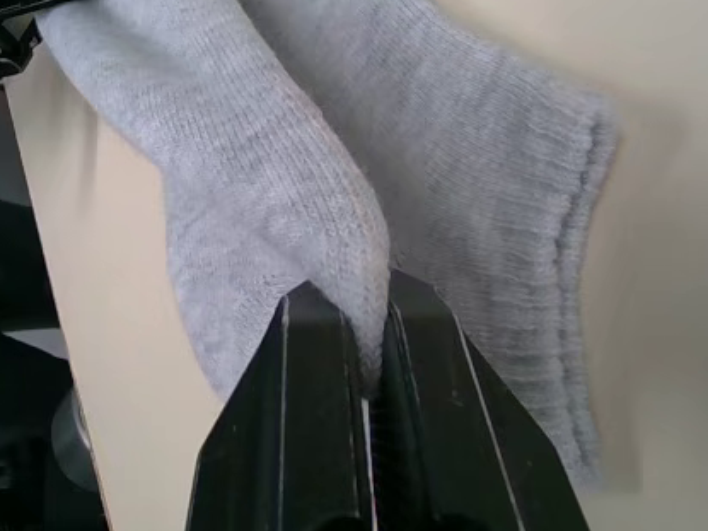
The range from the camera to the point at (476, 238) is 12 cm.
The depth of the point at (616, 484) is 12 cm.
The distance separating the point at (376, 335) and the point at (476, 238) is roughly 5 cm.
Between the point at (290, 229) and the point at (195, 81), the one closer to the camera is the point at (290, 229).
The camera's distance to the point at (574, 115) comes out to 12 cm.
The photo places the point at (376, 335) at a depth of 8 cm.
